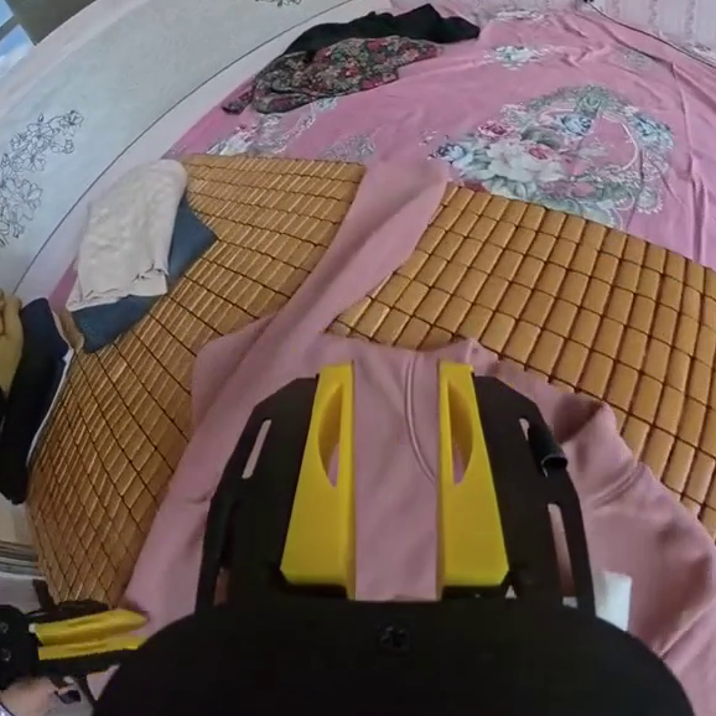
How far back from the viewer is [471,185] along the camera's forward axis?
360 millimetres

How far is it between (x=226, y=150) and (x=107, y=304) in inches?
15.57

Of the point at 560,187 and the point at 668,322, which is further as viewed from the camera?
the point at 560,187

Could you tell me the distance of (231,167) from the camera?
0.56 metres

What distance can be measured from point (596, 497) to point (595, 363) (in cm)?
10.9

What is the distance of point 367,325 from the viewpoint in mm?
318

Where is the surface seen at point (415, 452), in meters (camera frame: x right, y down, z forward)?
(0.040, 0.068, 0.239)

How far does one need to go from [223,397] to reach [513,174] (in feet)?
1.29

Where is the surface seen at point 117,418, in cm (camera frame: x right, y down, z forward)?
(-30.5, 7.3, 37.8)

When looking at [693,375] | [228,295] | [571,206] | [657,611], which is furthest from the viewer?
[228,295]

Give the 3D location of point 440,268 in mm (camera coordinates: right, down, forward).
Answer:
(78, -87, 322)

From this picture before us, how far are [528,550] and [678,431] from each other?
24.6 cm

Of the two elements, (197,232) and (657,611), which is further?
(197,232)

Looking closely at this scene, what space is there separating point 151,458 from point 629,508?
431mm

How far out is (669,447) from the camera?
0.611 ft

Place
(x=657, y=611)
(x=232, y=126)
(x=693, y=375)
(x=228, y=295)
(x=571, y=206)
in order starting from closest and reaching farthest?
(x=657, y=611)
(x=693, y=375)
(x=571, y=206)
(x=228, y=295)
(x=232, y=126)

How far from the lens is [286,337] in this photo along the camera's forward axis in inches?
11.82

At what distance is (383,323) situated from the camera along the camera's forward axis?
1.029ft

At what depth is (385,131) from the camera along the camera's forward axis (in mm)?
460

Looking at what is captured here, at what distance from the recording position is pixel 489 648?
3.9cm

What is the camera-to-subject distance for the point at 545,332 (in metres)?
0.26

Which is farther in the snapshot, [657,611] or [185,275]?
[185,275]

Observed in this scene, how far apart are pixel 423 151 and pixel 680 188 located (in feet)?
1.10
